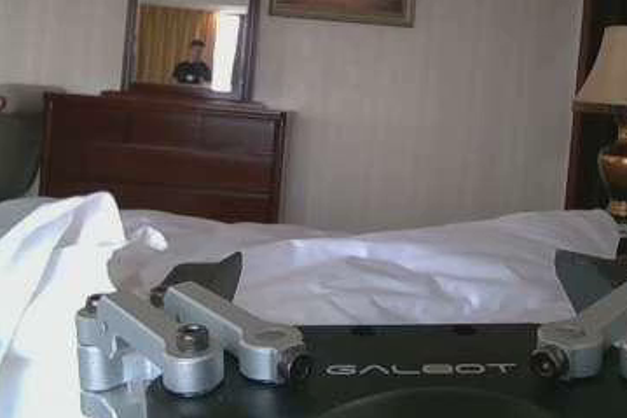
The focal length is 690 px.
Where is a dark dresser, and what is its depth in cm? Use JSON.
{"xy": [168, 154], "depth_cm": 325.3}
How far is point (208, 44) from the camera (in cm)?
368.5
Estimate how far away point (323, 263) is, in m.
0.826
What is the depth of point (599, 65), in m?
2.539
